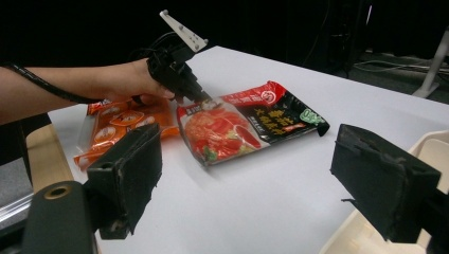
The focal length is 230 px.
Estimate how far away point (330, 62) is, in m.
1.672
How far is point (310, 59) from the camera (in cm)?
161.1
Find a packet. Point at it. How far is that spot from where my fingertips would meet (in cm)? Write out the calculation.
Where the fingertips would meet: at (242, 140), depth ≈ 11.2 cm
Packet: at (234, 124), depth ≈ 34.7 cm
Ahead = object depth - fingertip depth = 34.7 - 11.2 = 23.5 cm
Right of the fingertips ≈ 0.7 cm
Down from the fingertips ≈ -1.0 cm
Total distance = √(ahead² + right² + down²) = √(23.5² + 0.7² + (-1.0)²) = 23.5 cm
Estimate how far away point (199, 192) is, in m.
0.290
